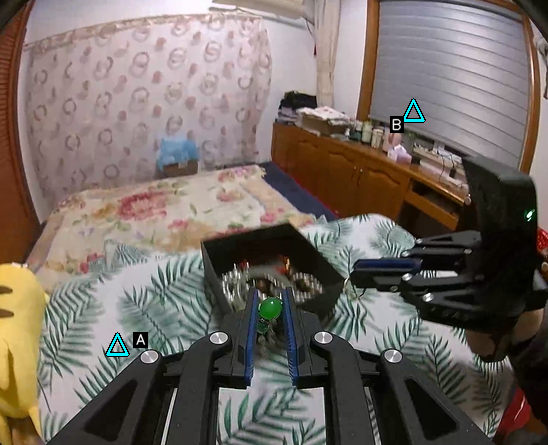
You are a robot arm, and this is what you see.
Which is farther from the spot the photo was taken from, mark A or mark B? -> mark B
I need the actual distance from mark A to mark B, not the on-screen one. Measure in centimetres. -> 203.6 cm
